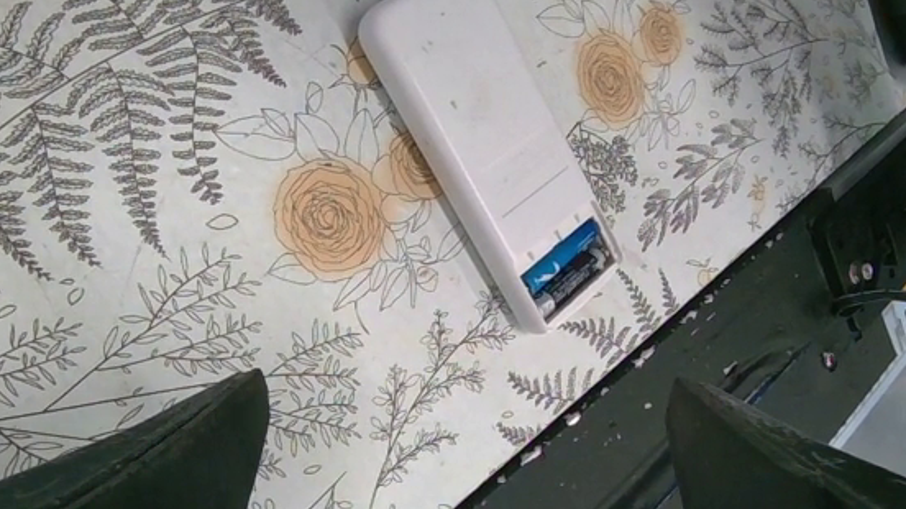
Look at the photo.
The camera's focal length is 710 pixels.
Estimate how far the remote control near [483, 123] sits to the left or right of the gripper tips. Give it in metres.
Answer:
0.003 m right
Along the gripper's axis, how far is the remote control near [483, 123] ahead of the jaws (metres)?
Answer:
approx. 0.129 m
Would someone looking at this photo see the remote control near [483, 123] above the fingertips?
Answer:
yes
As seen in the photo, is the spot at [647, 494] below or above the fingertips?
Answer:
below
